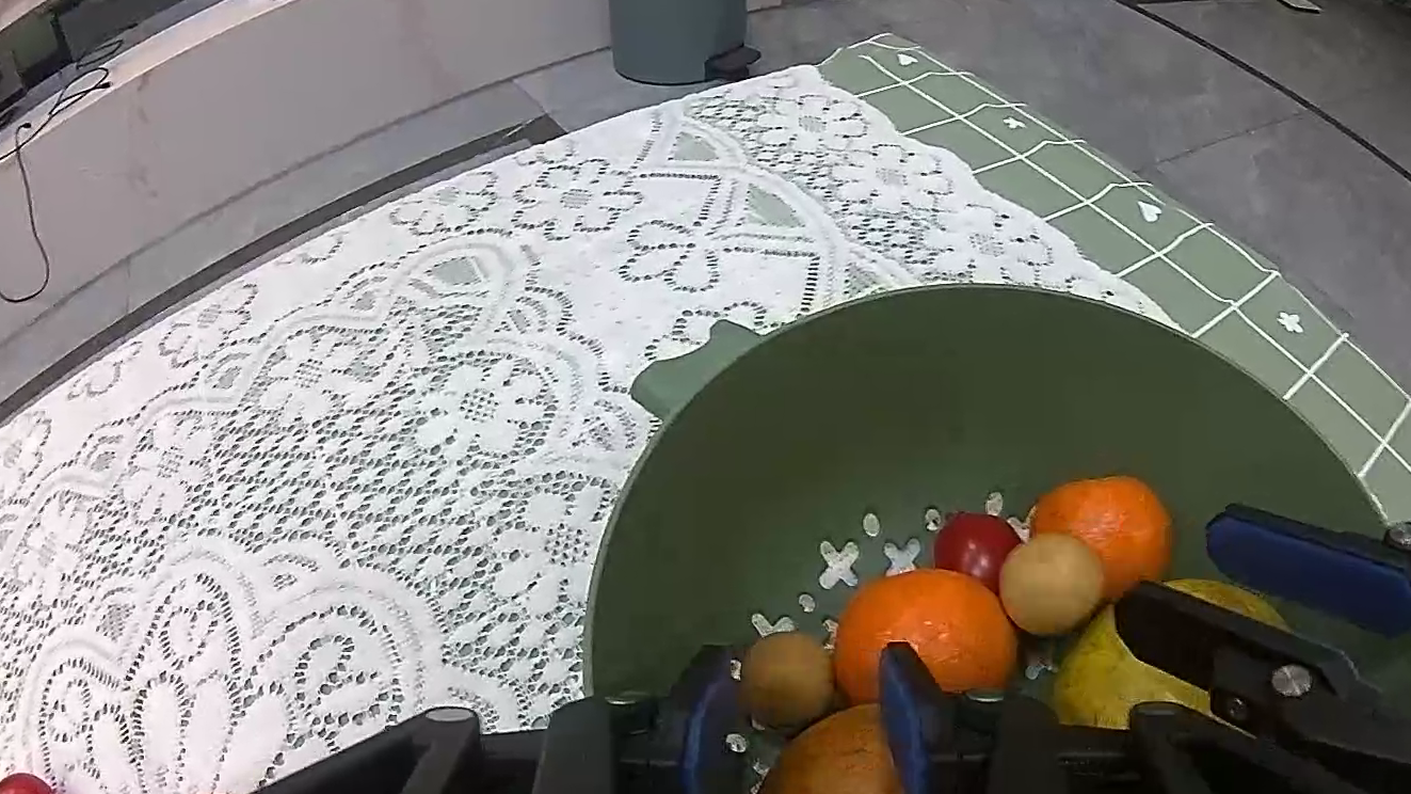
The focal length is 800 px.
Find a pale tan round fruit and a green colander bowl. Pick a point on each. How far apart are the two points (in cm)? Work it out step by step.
Pale tan round fruit: at (1053, 581), depth ≈ 19.0 cm
Green colander bowl: at (800, 445), depth ≈ 21.5 cm
Difference across the image ≈ 7.2 cm
Depth difference = 21.5 - 19.0 = 2.5 cm
Straight-line distance = sqrt(difference across the image^2 + depth difference^2) = sqrt(7.2^2 + 2.5^2) = 7.6 cm
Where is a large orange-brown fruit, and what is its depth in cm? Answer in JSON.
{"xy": [843, 792], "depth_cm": 15.3}
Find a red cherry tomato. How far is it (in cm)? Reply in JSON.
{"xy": [976, 543], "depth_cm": 22.5}
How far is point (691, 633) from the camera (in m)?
0.192
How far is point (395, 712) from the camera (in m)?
0.210
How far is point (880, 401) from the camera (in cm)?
22.3
